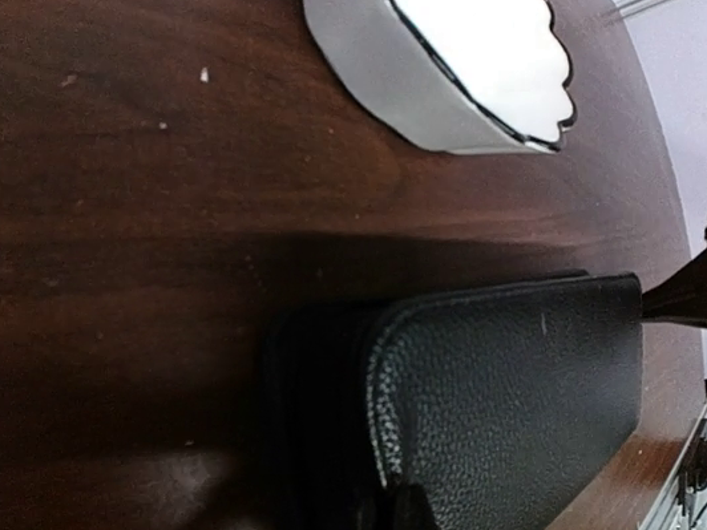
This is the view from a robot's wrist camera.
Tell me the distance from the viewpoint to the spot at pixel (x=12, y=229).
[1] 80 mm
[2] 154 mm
[1]
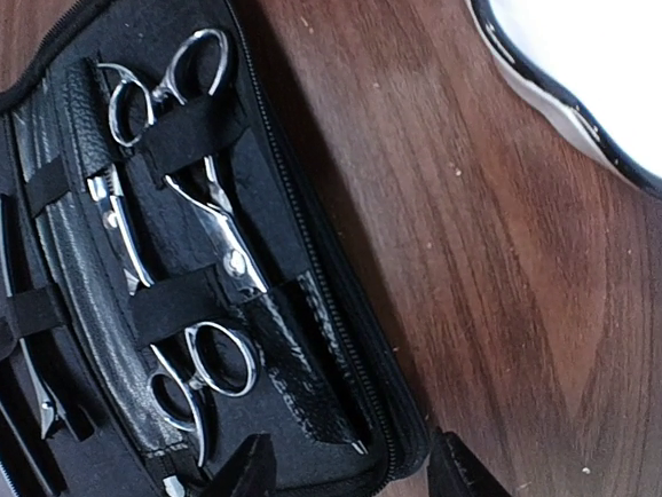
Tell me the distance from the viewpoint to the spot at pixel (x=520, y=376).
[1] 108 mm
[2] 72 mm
[1]
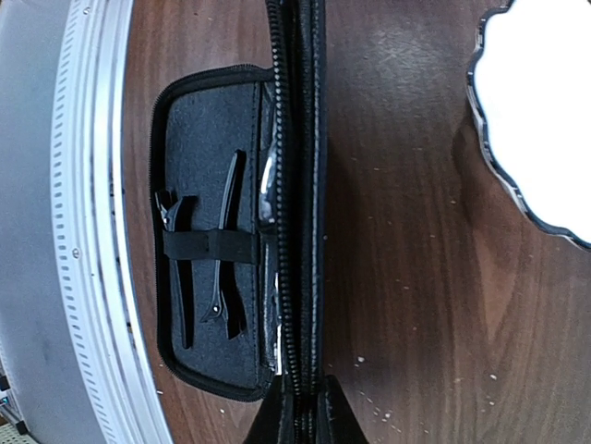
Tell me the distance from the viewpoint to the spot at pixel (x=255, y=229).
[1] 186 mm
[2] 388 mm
[1]
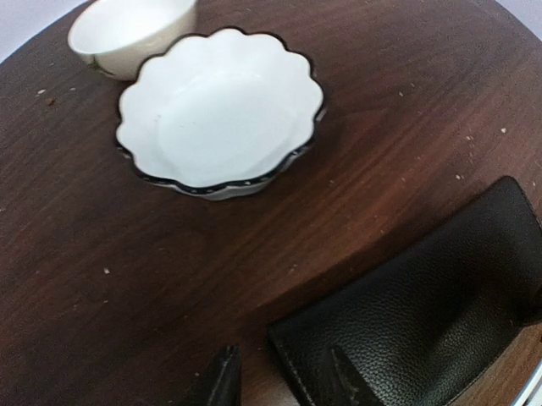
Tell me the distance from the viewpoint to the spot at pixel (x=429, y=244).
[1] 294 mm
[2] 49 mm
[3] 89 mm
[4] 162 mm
[4]
